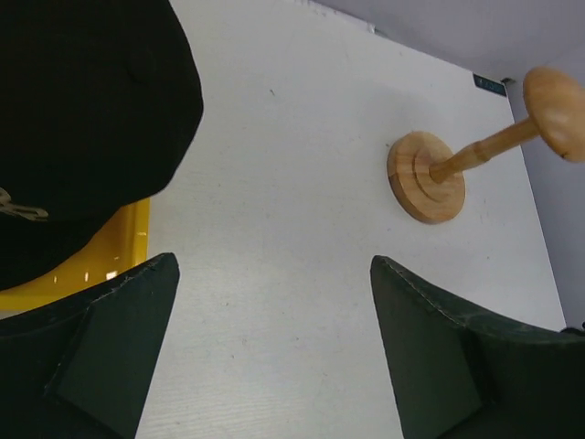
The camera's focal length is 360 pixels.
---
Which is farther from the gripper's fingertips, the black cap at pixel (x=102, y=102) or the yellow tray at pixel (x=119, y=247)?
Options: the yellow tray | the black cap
the yellow tray

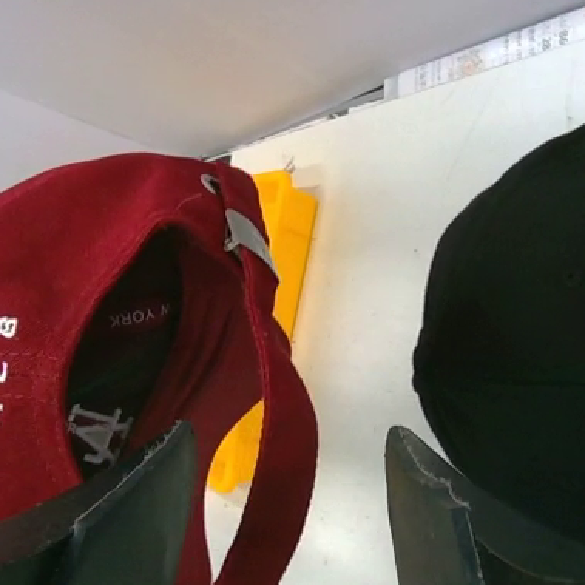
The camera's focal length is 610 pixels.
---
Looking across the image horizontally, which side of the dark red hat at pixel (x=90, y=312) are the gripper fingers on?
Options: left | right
right

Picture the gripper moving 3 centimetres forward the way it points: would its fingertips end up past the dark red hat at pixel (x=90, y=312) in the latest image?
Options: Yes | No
Yes

